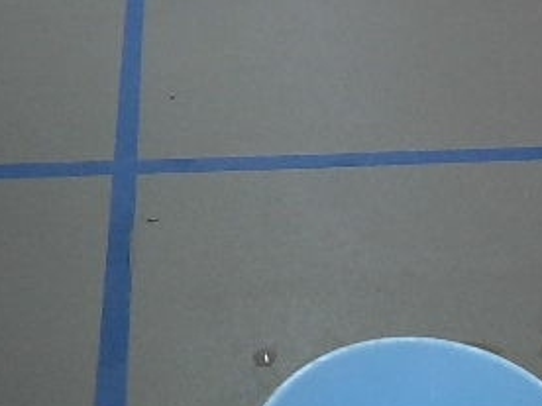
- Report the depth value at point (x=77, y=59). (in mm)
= 480
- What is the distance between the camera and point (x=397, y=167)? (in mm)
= 411
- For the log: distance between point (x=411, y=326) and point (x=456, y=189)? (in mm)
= 90
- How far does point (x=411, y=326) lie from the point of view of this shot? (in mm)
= 332
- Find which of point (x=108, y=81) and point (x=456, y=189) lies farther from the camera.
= point (x=108, y=81)
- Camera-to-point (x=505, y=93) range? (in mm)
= 465
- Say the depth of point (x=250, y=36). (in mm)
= 504
